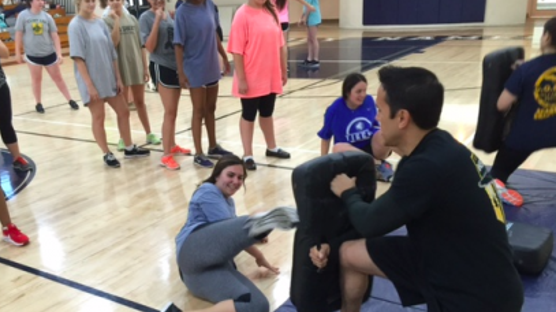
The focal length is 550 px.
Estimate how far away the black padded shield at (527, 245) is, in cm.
286.1
